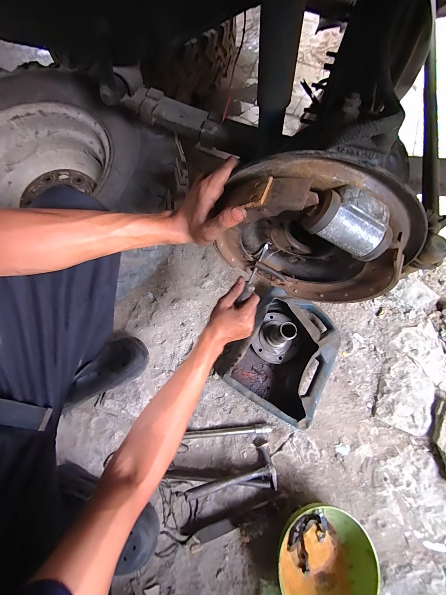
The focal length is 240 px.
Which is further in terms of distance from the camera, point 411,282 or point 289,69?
point 411,282

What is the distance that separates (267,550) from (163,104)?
0.97 meters

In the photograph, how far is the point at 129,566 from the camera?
443 millimetres

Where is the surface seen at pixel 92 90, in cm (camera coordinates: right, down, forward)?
(-36.9, -58.4, 66.9)

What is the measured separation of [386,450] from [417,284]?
1.517ft

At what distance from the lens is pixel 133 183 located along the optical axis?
570mm

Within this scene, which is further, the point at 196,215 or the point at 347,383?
the point at 347,383

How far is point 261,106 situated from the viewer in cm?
35.5

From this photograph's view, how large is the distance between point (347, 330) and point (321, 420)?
256 mm

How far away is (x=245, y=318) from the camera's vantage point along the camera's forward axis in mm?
426

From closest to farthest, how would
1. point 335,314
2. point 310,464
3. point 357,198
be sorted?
point 357,198
point 310,464
point 335,314

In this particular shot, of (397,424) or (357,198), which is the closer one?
(357,198)

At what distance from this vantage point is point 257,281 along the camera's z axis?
0.72 meters

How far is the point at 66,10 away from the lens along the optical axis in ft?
1.20

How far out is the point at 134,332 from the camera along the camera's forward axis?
2.189 feet

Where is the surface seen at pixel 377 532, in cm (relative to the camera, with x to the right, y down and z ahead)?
(34.6, 52.5, 52.9)

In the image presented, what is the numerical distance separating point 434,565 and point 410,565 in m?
0.06

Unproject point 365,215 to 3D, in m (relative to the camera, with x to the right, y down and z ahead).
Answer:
(0.139, -0.080, 0.231)

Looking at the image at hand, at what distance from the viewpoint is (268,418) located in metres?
0.60

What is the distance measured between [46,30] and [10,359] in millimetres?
551

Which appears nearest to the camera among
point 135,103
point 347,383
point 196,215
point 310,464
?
point 196,215

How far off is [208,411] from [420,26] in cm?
85.0

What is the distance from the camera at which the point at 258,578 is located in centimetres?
50.0
